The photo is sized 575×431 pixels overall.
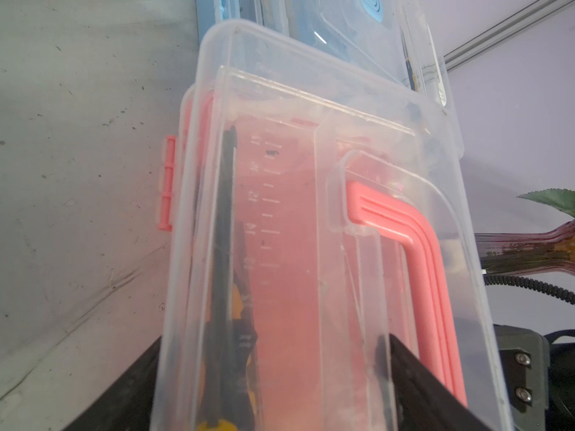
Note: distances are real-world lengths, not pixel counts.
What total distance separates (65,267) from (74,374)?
52mm

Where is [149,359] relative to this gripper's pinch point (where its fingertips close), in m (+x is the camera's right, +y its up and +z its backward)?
(-0.042, 0.005, 0.017)

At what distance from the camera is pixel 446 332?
11.0cm

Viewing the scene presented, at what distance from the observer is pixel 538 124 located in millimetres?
551

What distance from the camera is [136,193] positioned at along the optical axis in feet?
0.50

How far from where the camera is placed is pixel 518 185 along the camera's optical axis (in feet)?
1.87

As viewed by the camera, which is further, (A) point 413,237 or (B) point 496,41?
(B) point 496,41

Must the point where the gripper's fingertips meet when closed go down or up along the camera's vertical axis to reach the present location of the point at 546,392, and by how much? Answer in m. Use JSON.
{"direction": "down", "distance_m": 0.063}

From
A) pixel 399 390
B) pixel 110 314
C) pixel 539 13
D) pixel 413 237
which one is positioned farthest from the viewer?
pixel 539 13

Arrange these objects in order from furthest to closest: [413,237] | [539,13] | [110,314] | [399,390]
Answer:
[539,13] → [110,314] → [413,237] → [399,390]

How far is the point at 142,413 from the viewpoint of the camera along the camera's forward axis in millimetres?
73

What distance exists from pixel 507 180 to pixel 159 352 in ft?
2.49

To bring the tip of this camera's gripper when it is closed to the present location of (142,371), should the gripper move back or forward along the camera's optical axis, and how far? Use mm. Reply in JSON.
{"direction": "back", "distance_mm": 21}

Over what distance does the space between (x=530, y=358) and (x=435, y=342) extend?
5.32 inches

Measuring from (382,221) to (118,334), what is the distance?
0.511 feet

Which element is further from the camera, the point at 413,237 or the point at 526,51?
the point at 526,51

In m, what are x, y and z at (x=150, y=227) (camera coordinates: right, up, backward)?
(-0.090, -0.007, -0.156)

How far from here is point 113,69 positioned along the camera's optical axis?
154 mm

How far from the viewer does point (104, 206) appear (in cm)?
14.1

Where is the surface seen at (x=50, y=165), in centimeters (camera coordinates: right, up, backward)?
(-13.0, 2.6, -12.7)

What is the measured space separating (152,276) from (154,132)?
92 millimetres

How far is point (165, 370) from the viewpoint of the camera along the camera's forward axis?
0.08 meters

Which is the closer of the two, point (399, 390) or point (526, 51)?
point (399, 390)

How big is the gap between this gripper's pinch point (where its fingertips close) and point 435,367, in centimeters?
6.7

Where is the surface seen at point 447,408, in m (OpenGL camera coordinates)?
(0.040, -0.046, -0.063)

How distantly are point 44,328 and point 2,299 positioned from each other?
22mm

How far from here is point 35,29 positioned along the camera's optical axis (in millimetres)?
130
